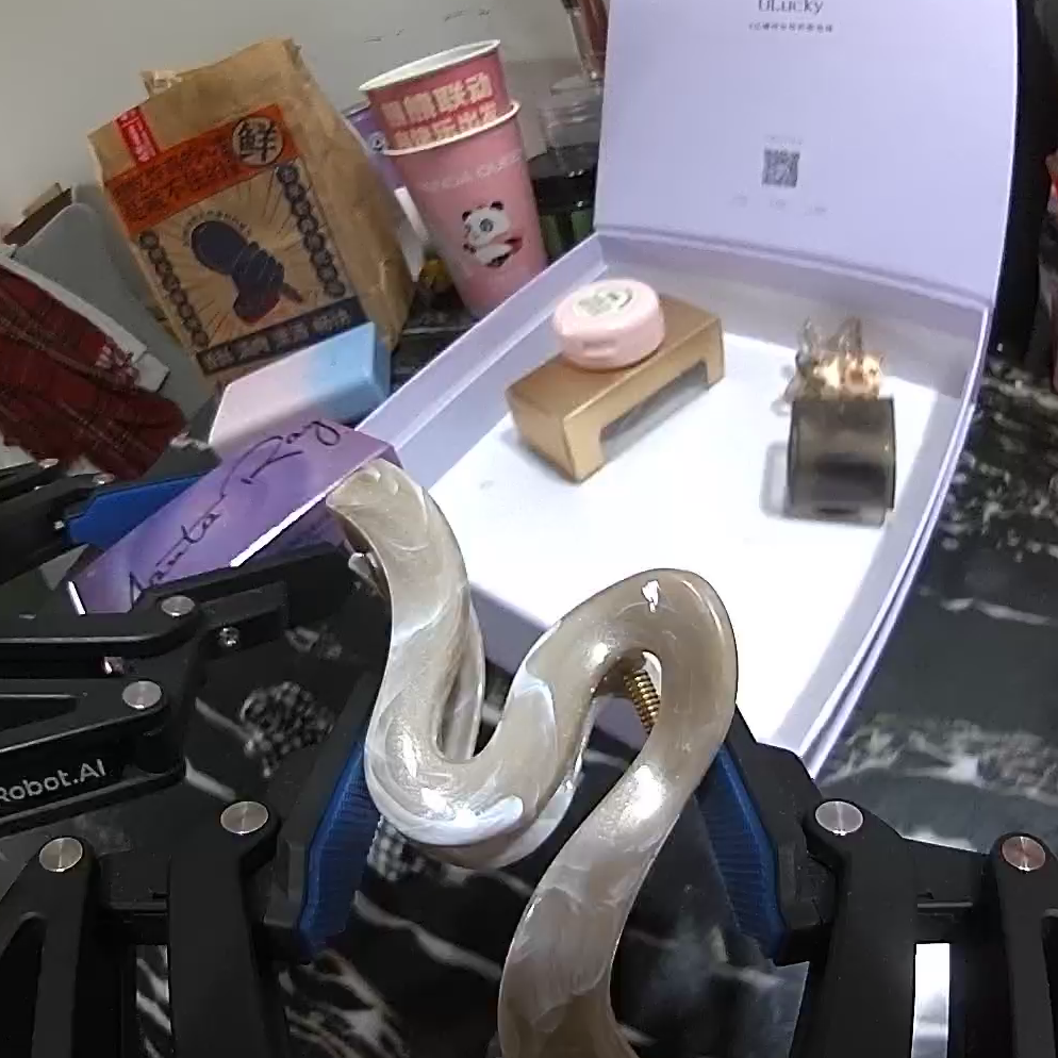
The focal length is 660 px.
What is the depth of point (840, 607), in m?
0.23
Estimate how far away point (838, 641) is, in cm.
21.6
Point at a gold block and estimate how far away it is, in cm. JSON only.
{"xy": [564, 406], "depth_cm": 27.9}
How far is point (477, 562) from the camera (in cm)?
28.6
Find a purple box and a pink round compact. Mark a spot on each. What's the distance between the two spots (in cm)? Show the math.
Purple box: at (257, 501), depth ≈ 15.4 cm
Pink round compact: at (606, 324), depth ≈ 27.5 cm
Offset in the image plane ≈ 12.7 cm
Depth offset = 27.5 − 15.4 = 12.1 cm
Distance = √(offset in the image plane² + depth offset²) = √(12.7² + 12.1²) = 17.5 cm
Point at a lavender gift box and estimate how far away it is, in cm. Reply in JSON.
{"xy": [812, 16], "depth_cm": 22.7}
